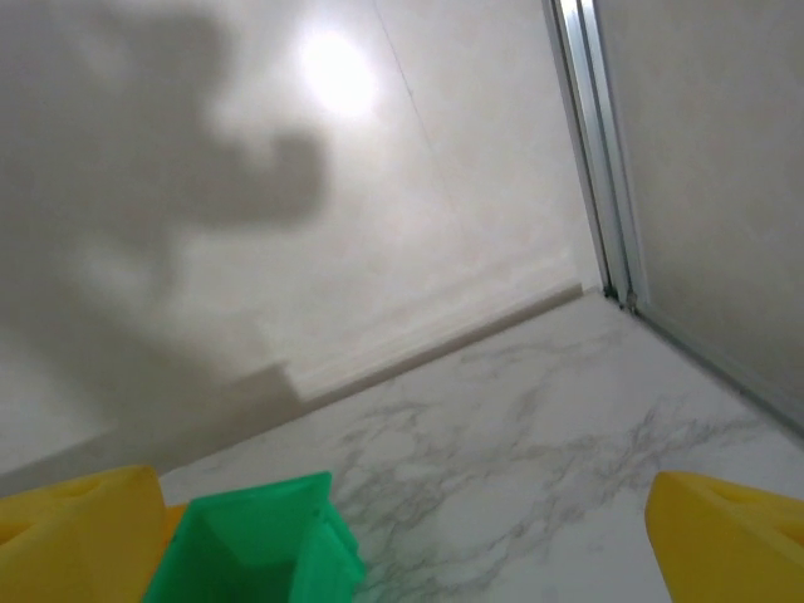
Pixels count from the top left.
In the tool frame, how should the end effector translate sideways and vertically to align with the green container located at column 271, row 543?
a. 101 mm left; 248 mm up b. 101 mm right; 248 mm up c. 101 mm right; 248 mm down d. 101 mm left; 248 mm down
d. 101 mm left; 248 mm down
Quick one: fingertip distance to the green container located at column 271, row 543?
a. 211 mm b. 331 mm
b. 331 mm
